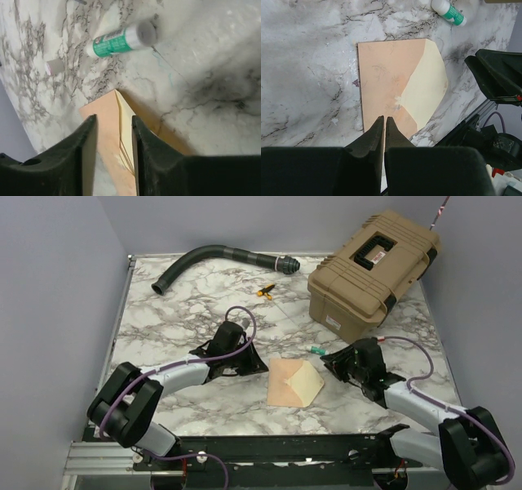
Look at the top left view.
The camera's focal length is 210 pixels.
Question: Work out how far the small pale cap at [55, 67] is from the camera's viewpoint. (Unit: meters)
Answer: ~0.292 meters.

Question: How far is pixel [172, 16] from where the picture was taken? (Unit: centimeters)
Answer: ~14.2 centimeters.

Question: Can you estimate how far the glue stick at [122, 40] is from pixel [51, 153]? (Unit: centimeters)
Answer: ~10.1 centimeters.

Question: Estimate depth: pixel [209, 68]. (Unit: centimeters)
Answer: ~13.7 centimeters.

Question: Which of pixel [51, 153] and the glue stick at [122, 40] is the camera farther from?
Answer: The glue stick at [122, 40].

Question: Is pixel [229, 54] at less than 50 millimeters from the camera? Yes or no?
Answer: No.

